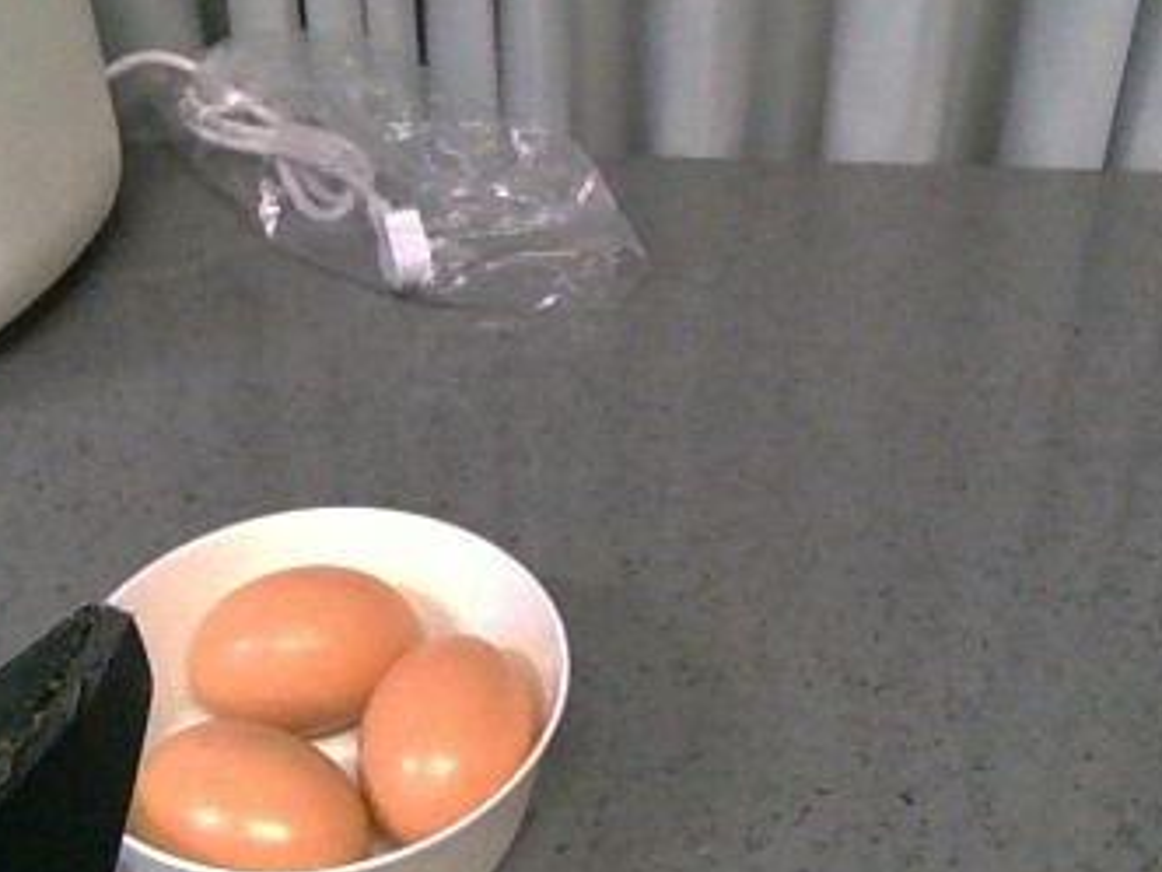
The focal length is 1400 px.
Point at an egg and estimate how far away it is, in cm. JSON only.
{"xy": [295, 653], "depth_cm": 34.3}
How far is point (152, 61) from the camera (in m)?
0.684
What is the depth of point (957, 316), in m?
0.566
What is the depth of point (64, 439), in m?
0.487
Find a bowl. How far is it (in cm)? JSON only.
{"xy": [467, 583], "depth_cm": 36.6}
